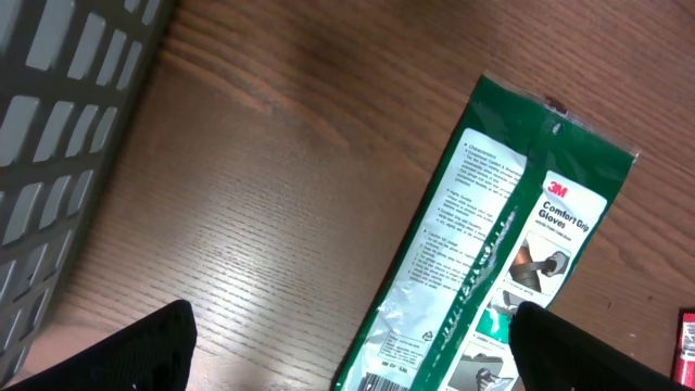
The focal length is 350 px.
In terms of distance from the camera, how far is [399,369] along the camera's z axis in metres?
0.267

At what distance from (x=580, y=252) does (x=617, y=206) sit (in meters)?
0.052

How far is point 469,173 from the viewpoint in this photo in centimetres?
25.5

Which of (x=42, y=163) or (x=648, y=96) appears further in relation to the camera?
(x=648, y=96)

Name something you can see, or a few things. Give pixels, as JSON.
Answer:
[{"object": "grey mesh basket", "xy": [65, 120]}]

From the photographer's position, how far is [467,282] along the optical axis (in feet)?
0.864

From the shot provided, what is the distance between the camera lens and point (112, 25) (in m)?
0.148

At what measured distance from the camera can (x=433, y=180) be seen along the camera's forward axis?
0.850ft

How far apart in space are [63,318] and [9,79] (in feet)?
0.678

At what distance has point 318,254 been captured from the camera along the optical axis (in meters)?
0.260

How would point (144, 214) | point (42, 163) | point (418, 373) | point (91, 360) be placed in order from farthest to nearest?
point (418, 373), point (144, 214), point (42, 163), point (91, 360)

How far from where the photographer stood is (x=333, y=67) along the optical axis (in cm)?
24.4

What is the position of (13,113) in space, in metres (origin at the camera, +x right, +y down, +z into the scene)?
(-0.111, -0.027, 0.115)

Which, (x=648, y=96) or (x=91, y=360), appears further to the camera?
(x=648, y=96)

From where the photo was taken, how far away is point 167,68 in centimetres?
23.1

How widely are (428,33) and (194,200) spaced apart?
202mm

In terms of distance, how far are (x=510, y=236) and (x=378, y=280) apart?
0.104 metres

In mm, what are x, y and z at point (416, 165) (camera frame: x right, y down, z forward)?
(49, -23, 260)
